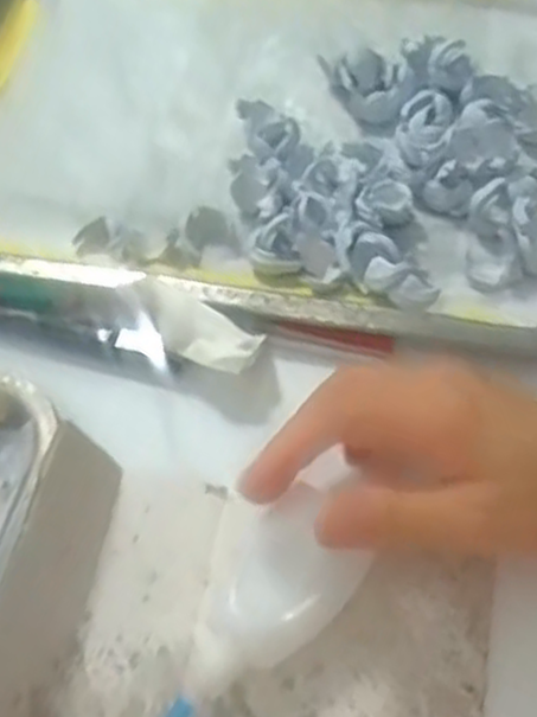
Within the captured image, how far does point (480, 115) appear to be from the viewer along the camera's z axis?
0.46 meters

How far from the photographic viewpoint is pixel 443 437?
31.4cm

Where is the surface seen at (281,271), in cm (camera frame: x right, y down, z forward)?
(0.6, -4.0, 43.5)

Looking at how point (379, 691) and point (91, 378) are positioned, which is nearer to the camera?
point (379, 691)

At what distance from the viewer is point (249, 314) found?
1.366ft

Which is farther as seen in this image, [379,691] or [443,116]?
[443,116]

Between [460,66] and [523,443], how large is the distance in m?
0.25

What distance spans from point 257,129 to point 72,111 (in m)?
0.11

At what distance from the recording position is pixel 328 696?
1.120 feet

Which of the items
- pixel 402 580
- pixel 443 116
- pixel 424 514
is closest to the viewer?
pixel 424 514

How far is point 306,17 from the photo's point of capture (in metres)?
0.53

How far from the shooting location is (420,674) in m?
0.34

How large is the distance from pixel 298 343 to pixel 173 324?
5.5cm

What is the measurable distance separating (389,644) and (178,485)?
0.353 feet

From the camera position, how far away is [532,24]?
0.52m

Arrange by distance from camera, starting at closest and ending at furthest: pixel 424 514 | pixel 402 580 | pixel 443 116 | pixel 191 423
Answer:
pixel 424 514
pixel 402 580
pixel 191 423
pixel 443 116

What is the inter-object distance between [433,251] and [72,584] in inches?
8.65

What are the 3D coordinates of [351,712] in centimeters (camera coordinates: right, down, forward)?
(3.0, 12.9, 33.8)

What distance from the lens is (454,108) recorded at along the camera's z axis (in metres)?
0.48

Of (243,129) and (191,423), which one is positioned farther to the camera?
(243,129)

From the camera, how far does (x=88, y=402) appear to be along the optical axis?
416mm

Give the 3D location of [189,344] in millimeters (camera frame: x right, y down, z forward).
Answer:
(-34, -6, 405)

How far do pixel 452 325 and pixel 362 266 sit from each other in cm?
5.3
